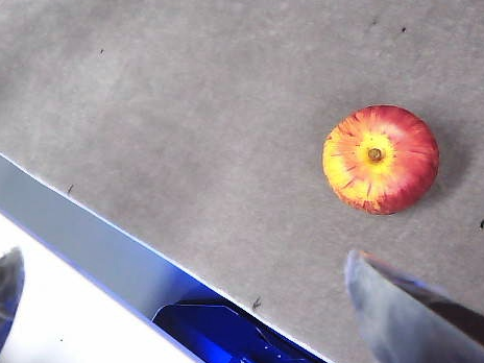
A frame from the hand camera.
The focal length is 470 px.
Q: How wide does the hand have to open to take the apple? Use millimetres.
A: 68 mm
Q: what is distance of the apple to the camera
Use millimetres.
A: 295 mm
